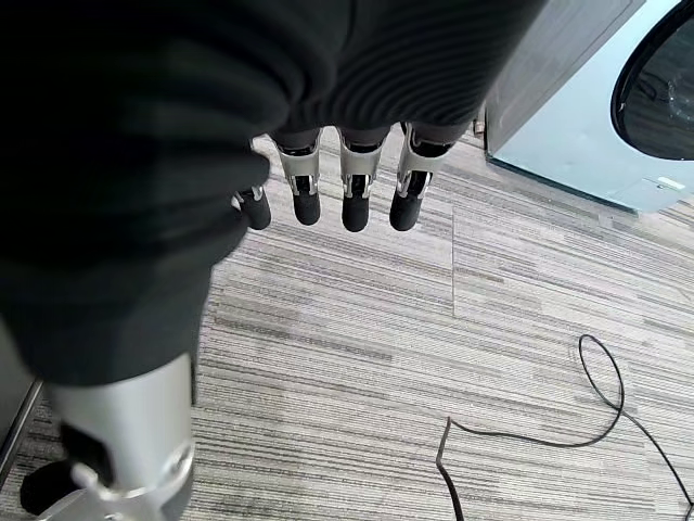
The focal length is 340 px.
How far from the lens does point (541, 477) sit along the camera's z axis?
0.617 m

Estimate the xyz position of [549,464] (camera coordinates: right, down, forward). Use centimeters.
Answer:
(40.0, 34.2, 63.1)

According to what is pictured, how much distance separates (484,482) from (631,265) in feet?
2.387

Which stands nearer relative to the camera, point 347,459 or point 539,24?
point 347,459

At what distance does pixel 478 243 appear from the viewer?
30.88 inches

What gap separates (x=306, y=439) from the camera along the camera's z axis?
531 mm

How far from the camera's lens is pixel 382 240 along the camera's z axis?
71.1 cm

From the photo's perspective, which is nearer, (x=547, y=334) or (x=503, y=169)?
(x=547, y=334)

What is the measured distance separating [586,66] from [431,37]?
2.812 ft

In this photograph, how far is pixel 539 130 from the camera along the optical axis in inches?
31.56

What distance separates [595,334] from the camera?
78.1cm

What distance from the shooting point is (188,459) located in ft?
0.229

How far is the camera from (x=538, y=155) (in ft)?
2.809

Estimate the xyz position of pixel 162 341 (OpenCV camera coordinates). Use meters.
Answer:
(-0.027, 0.010, 0.054)

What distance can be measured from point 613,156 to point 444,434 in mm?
773

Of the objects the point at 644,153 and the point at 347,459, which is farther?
the point at 644,153

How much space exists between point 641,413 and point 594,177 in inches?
22.36
